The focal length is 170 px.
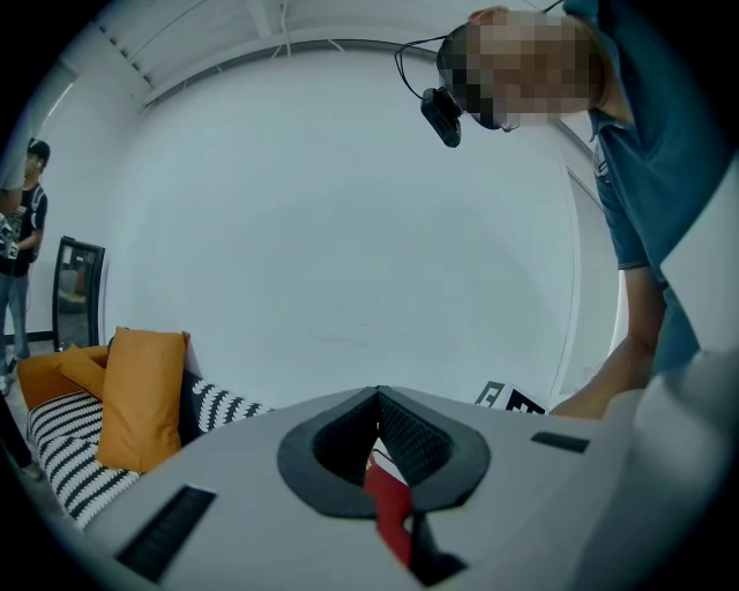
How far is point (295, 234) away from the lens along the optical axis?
48.8 centimetres

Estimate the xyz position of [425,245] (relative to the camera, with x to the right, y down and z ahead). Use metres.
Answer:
(0.162, -0.160, 0.501)

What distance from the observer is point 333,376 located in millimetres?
479

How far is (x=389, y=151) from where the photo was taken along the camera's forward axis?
1.657 ft

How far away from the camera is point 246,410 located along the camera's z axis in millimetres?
410

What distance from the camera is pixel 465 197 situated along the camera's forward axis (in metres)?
0.51

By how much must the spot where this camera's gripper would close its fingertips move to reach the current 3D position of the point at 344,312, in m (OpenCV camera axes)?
(-0.085, -0.013, 0.378)

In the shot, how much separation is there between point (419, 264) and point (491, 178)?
492 mm

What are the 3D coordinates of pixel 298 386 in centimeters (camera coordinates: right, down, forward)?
(-22.2, 26.7, 47.3)

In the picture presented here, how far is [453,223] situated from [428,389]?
1.742 ft

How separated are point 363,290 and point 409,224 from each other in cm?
24.6

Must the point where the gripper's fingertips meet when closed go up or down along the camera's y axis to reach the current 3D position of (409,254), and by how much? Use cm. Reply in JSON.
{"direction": "up", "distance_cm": 18.2}

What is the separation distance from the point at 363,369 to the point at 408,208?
50.9 centimetres

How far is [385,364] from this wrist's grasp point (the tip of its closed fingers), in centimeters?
40.2

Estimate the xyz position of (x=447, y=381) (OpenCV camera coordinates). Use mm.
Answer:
(237, 262, 491)

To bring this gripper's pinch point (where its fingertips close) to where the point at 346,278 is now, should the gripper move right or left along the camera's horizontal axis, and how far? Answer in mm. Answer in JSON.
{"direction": "left", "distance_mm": 78}

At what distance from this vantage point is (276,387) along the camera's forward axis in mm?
469

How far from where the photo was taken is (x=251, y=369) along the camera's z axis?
1.533ft

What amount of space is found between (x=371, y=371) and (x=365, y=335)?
0.11 meters

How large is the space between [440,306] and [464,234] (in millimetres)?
250

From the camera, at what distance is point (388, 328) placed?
49.0 cm

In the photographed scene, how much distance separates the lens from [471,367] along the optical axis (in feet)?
1.63
